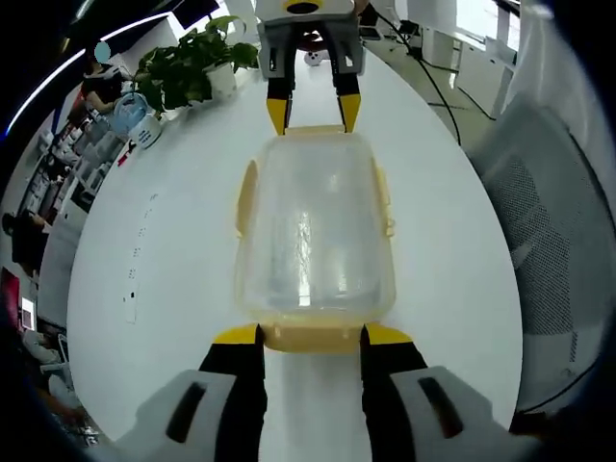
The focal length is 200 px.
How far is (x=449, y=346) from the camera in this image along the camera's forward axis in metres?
0.152

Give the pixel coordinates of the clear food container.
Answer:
[315,236]

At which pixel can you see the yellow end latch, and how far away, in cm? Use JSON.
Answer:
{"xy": [310, 336], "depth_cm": 10.6}

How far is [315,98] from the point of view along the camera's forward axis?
1.245 ft

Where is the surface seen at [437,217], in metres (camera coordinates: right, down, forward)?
(0.156, -0.017, 0.218)

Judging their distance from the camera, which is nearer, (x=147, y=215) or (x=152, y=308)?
(x=152, y=308)

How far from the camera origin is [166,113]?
0.503 meters

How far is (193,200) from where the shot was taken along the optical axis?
11.69 inches

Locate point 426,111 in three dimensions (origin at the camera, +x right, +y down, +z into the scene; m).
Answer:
(0.237, -0.246, 0.317)

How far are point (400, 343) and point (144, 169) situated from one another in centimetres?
64.1

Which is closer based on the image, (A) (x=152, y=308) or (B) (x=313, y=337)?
(B) (x=313, y=337)

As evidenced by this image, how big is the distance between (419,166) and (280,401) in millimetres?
346

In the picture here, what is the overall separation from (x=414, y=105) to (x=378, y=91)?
3.53 inches

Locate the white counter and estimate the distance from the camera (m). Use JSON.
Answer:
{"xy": [173, 289], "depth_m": 0.231}

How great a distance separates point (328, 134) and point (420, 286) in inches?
7.24

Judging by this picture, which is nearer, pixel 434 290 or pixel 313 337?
pixel 313 337

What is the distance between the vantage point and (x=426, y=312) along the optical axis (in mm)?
175

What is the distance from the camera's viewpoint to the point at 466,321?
0.158 meters

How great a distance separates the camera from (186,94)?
391 mm

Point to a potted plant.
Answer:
[183,69]

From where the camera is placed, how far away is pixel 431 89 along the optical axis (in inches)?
67.83

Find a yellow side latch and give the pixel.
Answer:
[246,197]
